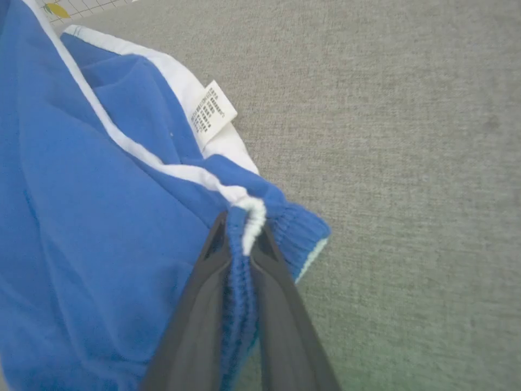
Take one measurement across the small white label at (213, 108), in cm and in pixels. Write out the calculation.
Actual span: about 2.3 cm
Endpoints: (192, 130), (226, 96)
Apparent span = sqrt((226 - 192)^2 + (130 - 96)^2) = 48 px
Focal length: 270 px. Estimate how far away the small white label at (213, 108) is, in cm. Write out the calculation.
Depth = focal length * actual span / apparent span = 270 * 2.3 / 48 = 12.9 cm
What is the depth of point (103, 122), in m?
0.149
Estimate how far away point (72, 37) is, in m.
0.223
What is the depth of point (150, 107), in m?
0.143
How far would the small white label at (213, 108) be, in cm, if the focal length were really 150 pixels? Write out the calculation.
Depth = focal length * actual span / apparent span = 150 * 2.3 / 48 = 7.2 cm
